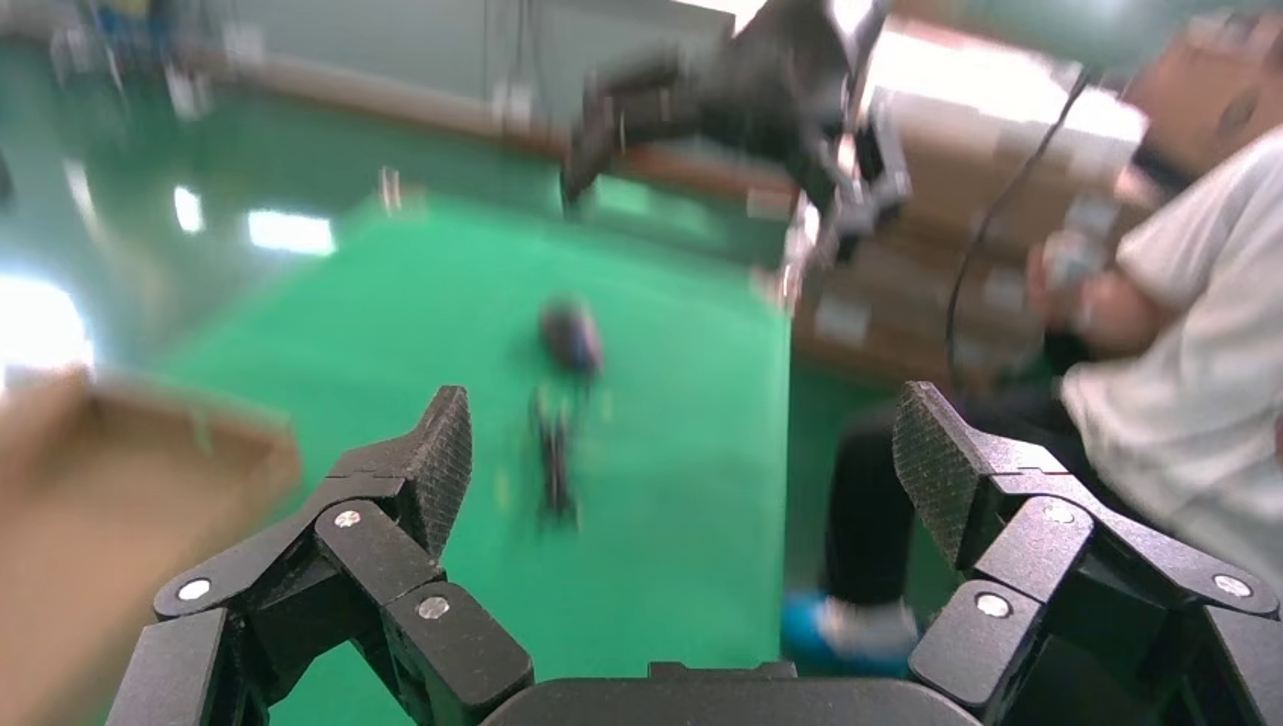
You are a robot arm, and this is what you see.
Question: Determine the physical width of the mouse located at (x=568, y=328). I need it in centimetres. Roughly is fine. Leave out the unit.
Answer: 5

